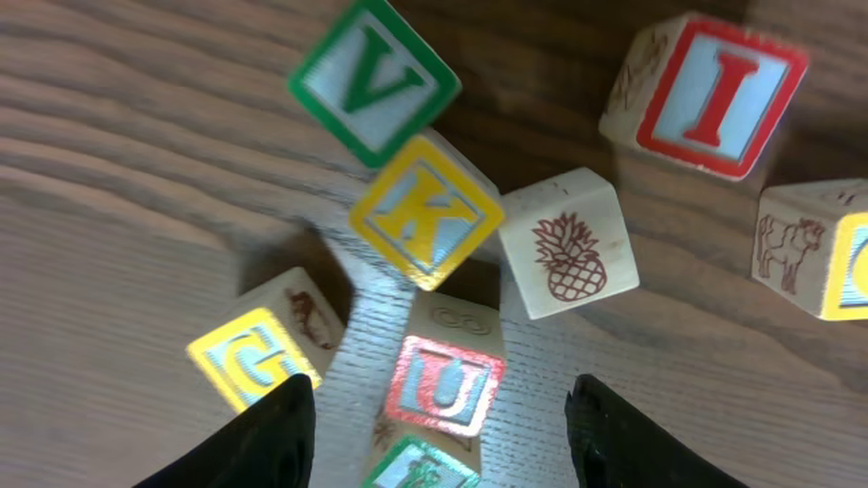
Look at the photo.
> If I tell you to grab whichever is farther right in the image, which do you take, the pineapple-picture cube seen at (564, 237) or the yellow-faced cube seen at (426, 216)? Answer in JSON.
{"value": "the pineapple-picture cube"}
> To bring the yellow-faced cube seen at (426, 216) horizontally closer to the pineapple-picture cube seen at (564, 237), is moving it leftward in the image the wrong way? Answer in JSON.
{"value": "yes"}
